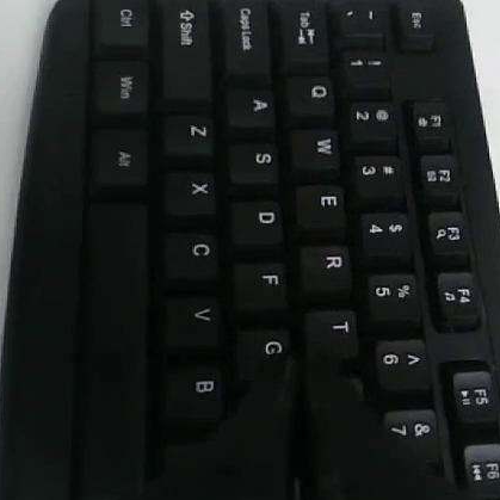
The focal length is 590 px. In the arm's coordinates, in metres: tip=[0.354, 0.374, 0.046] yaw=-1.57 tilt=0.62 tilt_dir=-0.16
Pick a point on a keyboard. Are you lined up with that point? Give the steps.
Keyboard: pixel (259, 181)
Going straight down, the gripper lands at: (278, 424)
Error right in the image ≈ -0.007 m
Error up in the image ≈ 0.069 m
Image right, in the arm's axes = (cos(yaw), sin(yaw)) = (cos(-1.57), sin(-1.57)) = (0.001, -1.000)
Image up, in the arm's axes = (-sin(yaw), cos(yaw)) = (1.000, 0.001)
Move = error right × image right + error up × image up = -0.007 × (0.001, -1.000) + 0.069 × (1.000, 0.001) = (0.069, 0.007) m
Goal = tip + move = (0.354, 0.374) + (0.069, 0.007) = (0.423, 0.381) m
Length of the move = √(0.069² + 0.007²) = 0.069 m
Lined up (within 0.02 m)? 0.069 ≥ 0.02, so no
